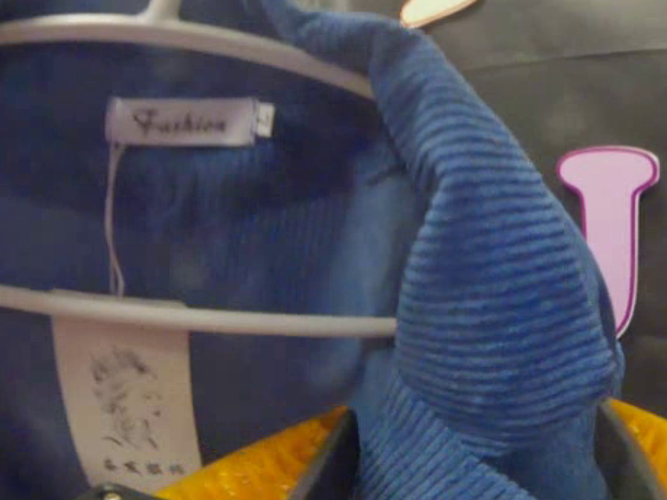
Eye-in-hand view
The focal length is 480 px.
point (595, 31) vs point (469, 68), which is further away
point (469, 68)

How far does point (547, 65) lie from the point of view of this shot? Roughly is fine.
about 49 cm

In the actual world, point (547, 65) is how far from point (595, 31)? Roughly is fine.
about 8 cm

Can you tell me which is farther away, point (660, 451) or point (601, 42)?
point (601, 42)

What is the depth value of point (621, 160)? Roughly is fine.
about 43 cm

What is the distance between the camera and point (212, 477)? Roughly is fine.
about 10 cm

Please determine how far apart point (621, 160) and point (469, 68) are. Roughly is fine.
about 28 cm

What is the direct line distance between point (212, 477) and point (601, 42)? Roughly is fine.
about 59 cm

